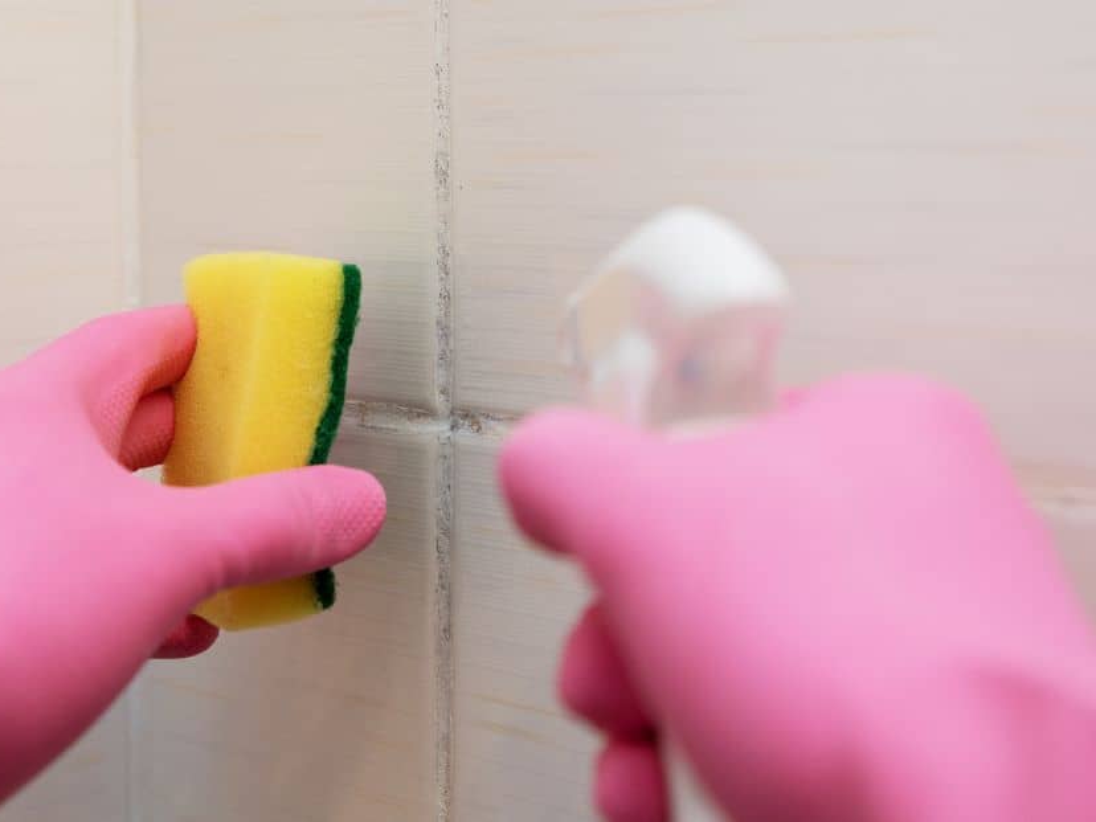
Prompt: Could you estimate how much farther the surface at (68, 229) is from the camera than the surface at (720, 44)? Answer in cm. Just the number.
Response: 11.7

Prompt: What's the depth to the yellow sponge located at (264, 396)? Answer in cm. Just the number.
Response: 45.7

Prompt: What's the distance between the yellow sponge located at (264, 396) and the surface at (426, 626)? Answer in cm. Just the number.
Response: 7.9

Prompt: Range to the surface at (466, 503)? Answer in cm. Just the number.
Response: 48.0

